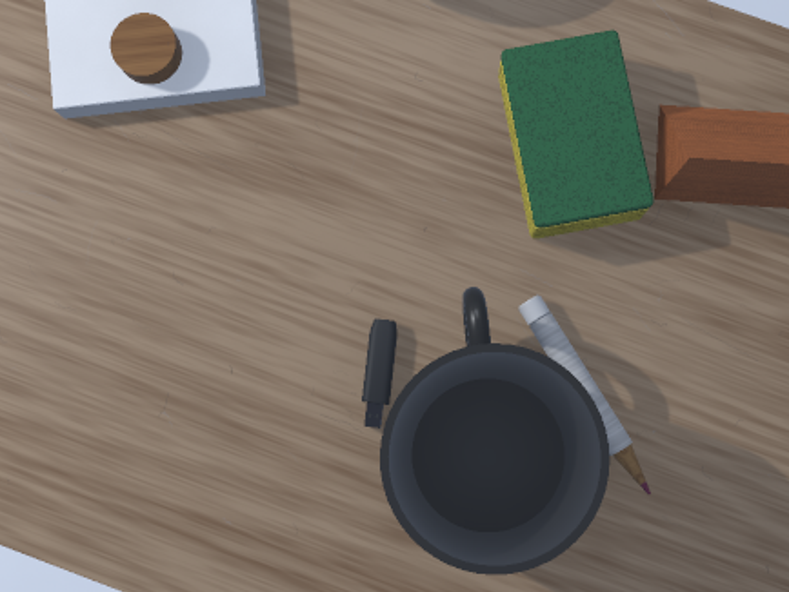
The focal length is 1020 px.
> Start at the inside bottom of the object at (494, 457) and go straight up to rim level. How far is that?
~0.08 m
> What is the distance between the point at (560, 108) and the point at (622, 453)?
~0.17 m
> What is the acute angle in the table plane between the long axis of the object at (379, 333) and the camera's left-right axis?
~84 deg
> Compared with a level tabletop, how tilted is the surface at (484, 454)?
~0 deg
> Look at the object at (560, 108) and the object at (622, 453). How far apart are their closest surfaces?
~0.03 m
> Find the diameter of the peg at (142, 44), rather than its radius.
~0.03 m
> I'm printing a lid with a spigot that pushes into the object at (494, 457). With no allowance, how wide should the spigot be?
~0.09 m
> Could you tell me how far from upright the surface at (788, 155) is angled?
~33 deg
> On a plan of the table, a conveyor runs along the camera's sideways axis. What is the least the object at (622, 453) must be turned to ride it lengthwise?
~59 deg
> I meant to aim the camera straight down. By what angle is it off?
~9 deg
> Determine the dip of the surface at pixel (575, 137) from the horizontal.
~0 deg
